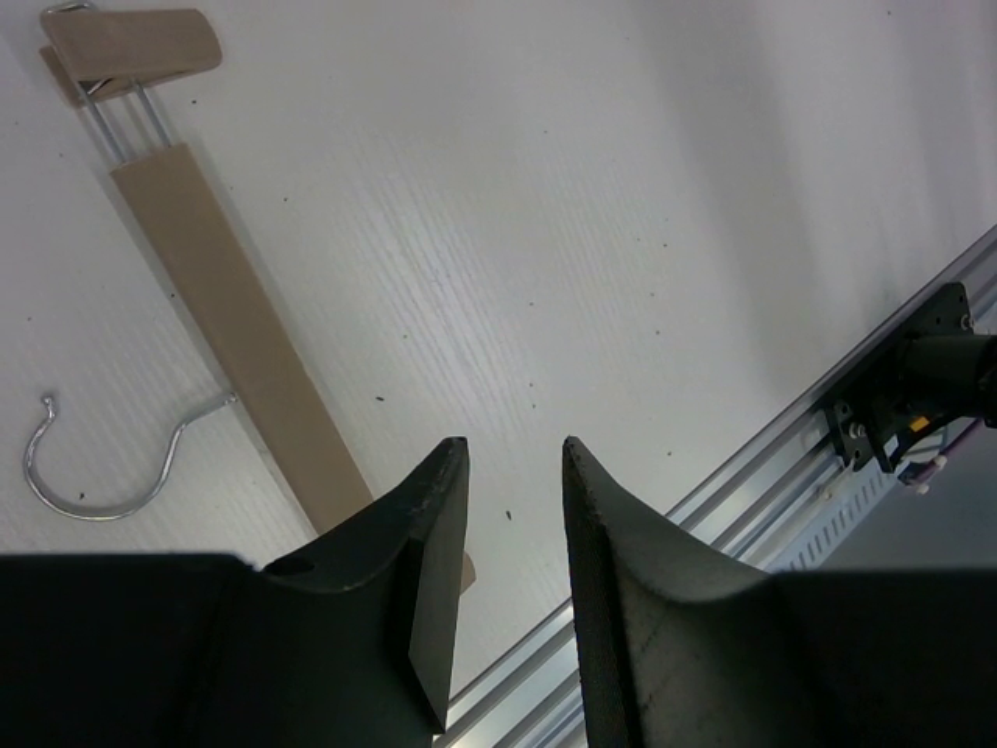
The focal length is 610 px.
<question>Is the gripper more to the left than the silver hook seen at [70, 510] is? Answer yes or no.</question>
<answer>No.</answer>
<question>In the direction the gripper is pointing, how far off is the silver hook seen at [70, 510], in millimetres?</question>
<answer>24 millimetres.</answer>
